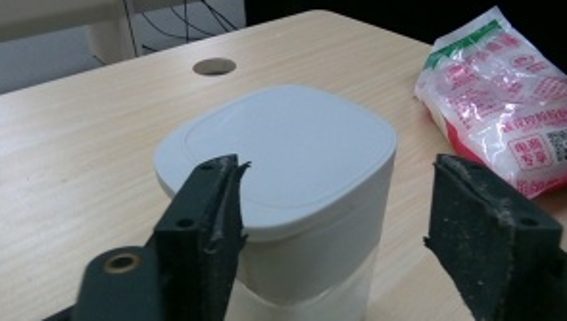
Depth of the spot at pixel (x=122, y=241) from the viewer, in m?
Around 0.270 m.
How much more remote from the camera is the spot at pixel (x=402, y=116) than the spot at pixel (x=444, y=202), in m?
Around 0.299 m.
Which one's nearer, the spot at pixel (x=170, y=39) or the spot at pixel (x=312, y=93)?
The spot at pixel (x=312, y=93).
What's the distance to the spot at pixel (x=164, y=250) from the camera position, in m?
Around 0.072 m.
At what distance from the camera does the spot at pixel (x=516, y=208) appear, in m?
Around 0.073 m.
How distant is the spot at pixel (x=122, y=241) from the spot at pixel (x=164, y=250), in m?
Around 0.216 m.
